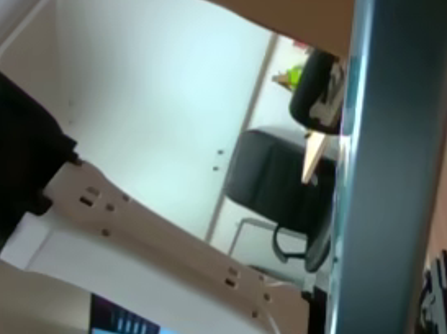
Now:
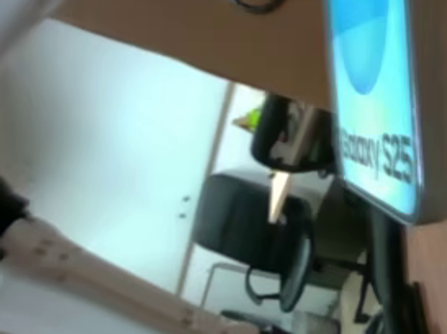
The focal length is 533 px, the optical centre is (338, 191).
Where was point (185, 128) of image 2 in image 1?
[225, 82]
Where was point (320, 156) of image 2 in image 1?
hidden
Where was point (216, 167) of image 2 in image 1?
[253, 123]
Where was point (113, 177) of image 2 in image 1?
[151, 125]
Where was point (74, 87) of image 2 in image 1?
[118, 32]
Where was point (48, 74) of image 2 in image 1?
[94, 17]
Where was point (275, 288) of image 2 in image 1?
[302, 248]
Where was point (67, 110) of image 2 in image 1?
[111, 55]
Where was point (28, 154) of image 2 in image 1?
[71, 96]
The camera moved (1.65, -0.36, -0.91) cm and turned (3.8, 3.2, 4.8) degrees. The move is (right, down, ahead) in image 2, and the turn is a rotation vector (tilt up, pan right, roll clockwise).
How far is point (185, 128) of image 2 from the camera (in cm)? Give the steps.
Match in image 1: (225, 82)
Lens distortion: small
Without the rotation = (225, 82) rotated by (-3.8, -3.2, -4.8) degrees = (188, 128)
Shift in x = 188 - 185 = 3 px, too small to triangulate
Depth: about 304.3 cm
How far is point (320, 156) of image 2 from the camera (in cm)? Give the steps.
Match in image 1: hidden, so can't triangulate
Depth: about 200.4 cm
